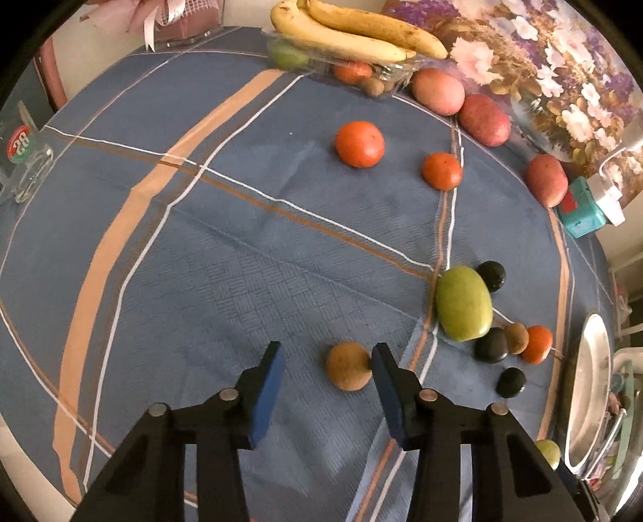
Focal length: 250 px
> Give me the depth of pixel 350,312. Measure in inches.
Around 6 inches
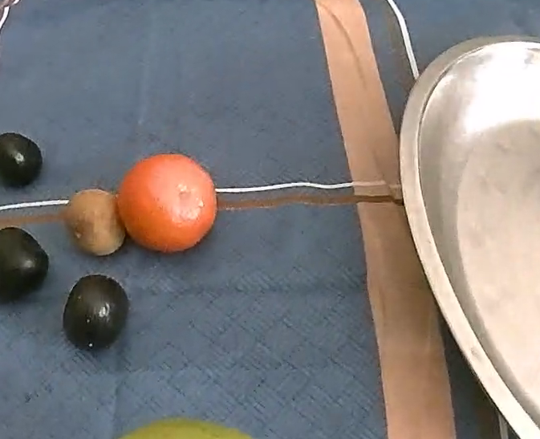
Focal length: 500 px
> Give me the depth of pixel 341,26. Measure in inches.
Around 10 inches
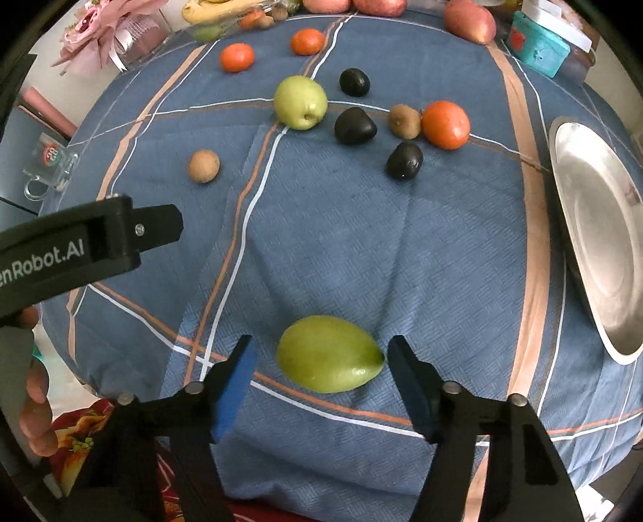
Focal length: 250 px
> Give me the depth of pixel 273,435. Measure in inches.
Around 5 inches
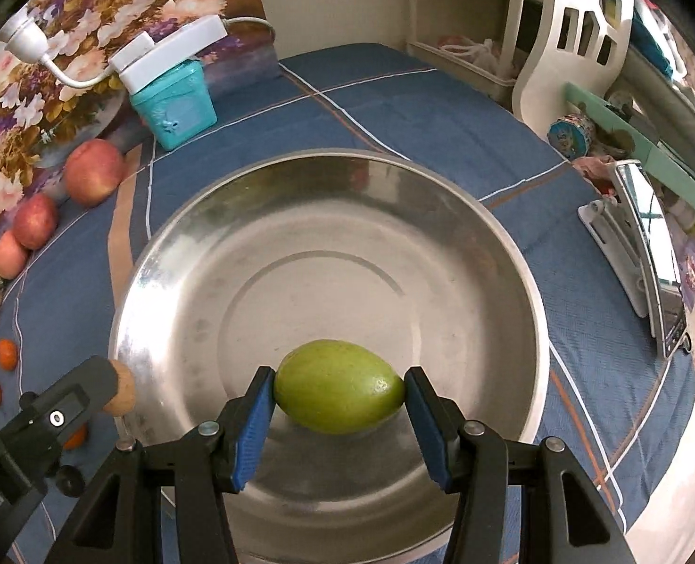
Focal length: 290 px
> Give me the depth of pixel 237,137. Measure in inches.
Around 9 inches
